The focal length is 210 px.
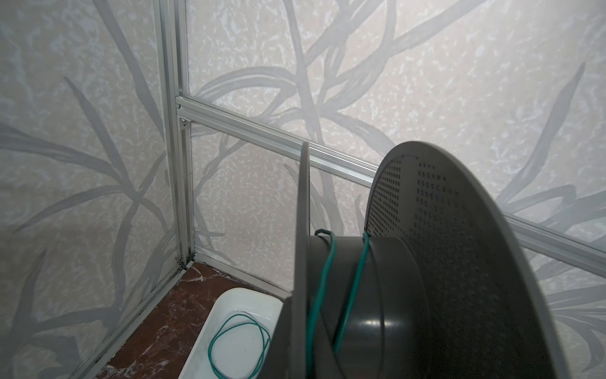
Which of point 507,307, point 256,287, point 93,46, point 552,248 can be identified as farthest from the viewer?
point 256,287

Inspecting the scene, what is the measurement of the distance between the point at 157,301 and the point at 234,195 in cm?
28.3

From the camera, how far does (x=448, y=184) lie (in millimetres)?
90

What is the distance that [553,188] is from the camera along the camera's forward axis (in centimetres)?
32.6

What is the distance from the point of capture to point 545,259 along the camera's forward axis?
14.84 inches

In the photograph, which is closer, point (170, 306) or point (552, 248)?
point (552, 248)

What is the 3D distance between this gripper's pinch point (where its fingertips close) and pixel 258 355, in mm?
450

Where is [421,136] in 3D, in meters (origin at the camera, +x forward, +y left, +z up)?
(0.341, -0.192, 0.078)

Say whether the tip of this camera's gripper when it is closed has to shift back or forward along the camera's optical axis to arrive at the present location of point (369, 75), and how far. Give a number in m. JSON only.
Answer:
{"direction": "forward", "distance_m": 0.228}

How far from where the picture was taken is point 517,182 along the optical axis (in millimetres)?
336

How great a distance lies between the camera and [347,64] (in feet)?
1.061

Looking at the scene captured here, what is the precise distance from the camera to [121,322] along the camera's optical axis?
474 millimetres

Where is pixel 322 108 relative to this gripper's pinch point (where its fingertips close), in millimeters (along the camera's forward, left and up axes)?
(266, -35, 178)

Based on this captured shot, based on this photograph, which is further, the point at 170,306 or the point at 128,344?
the point at 170,306

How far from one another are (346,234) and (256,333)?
287 millimetres

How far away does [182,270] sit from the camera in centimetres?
57.0

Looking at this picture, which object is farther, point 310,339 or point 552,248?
point 552,248

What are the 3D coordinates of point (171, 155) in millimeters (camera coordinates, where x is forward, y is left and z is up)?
(446, 275, 66)

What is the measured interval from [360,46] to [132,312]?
0.689 meters

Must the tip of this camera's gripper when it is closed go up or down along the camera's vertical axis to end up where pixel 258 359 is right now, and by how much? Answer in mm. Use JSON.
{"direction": "down", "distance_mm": 275}

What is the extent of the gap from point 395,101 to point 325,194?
19.8 centimetres

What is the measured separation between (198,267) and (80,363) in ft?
0.812

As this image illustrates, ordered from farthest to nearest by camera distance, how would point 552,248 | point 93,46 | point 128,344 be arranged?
point 128,344
point 552,248
point 93,46

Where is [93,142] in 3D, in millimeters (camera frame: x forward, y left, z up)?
(310, 304, 63)

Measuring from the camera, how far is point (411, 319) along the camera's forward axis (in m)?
0.105

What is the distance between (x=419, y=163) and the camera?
0.367ft

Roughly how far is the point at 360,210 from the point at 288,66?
0.278m
